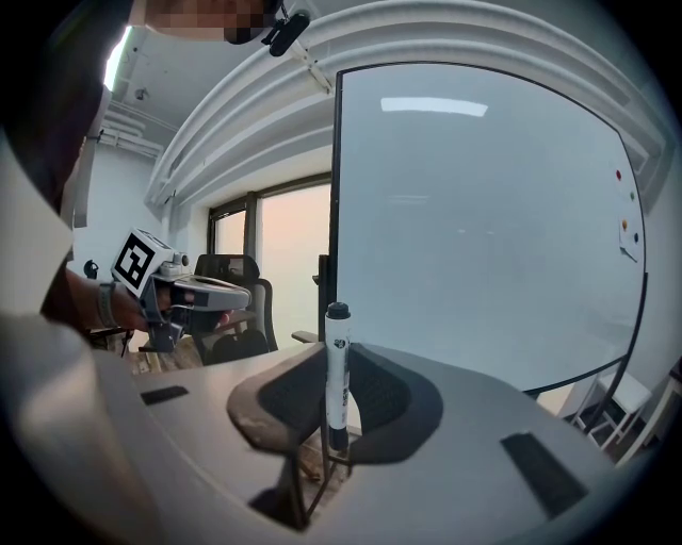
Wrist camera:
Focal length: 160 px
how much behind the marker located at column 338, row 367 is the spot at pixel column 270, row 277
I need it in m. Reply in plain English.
Depth-wise, the spot at pixel column 270, row 277 exceeds the marker located at column 338, row 367 by 1.330 meters.
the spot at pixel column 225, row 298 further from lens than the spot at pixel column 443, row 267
no
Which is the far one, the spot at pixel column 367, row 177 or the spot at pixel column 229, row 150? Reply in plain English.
Of the spot at pixel column 367, row 177 and the spot at pixel column 229, row 150, the one with the larger depth is the spot at pixel column 229, row 150.
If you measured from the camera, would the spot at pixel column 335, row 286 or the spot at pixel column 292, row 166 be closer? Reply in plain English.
Of the spot at pixel column 335, row 286 and the spot at pixel column 292, row 166, nearest the camera position is the spot at pixel column 335, row 286.
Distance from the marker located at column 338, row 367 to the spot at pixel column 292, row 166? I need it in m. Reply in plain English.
The distance separating the spot at pixel column 292, row 166 and the marker located at column 338, row 367 is roughly 1.227 meters.
